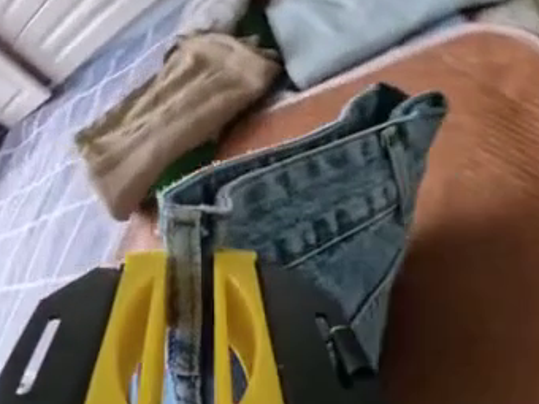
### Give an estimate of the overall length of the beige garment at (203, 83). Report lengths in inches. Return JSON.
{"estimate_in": 14.2}

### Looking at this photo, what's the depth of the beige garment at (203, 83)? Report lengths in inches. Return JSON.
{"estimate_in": 29.2}

